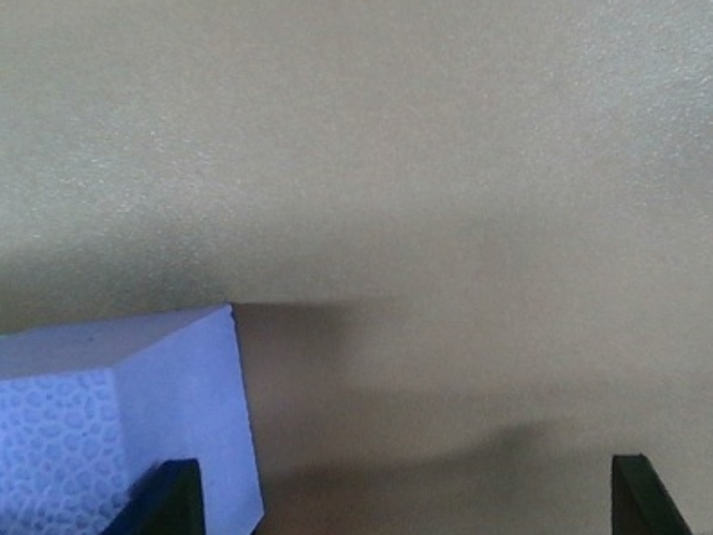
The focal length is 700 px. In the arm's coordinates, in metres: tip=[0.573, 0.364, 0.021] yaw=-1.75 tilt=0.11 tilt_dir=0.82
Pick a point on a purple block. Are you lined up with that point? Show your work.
Purple block: at (11, 446)
Going straight down, the gripper lands at: (420, 434)
Error right in the image ≈ -0.070 m
Error up in the image ≈ 0.018 m
Image right, in the arm's axes = (cos(yaw), sin(yaw)) = (cos(-1.75), sin(-1.75)) = (-0.178, -0.984)
Image up, in the arm's axes = (-sin(yaw), cos(yaw)) = (0.984, -0.178)
Move = error right × image right + error up × image up = -0.070 × (-0.178, -0.984) + 0.018 × (0.984, -0.178) = (0.030, 0.066) m
Target = tip + move = (0.573, 0.364) + (0.030, 0.066) = (0.603, 0.430) m
Length of the move = √(0.030² + 0.066²) = 0.072 m
Lined up (within 0.02 m)? 0.072 ≥ 0.02, so no
